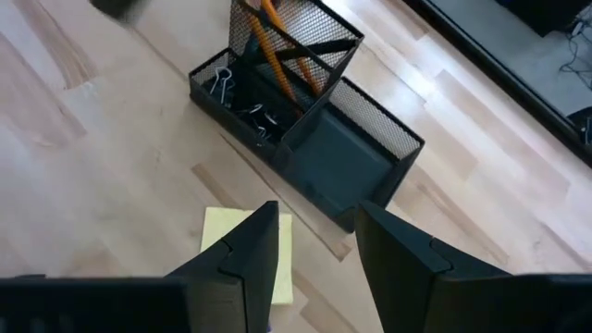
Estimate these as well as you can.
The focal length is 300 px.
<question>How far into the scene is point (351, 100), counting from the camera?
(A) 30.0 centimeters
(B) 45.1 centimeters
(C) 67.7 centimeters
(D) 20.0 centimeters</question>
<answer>A</answer>
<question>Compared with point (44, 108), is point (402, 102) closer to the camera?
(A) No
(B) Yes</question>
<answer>A</answer>
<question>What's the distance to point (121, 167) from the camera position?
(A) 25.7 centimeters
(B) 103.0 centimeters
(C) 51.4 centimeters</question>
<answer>A</answer>
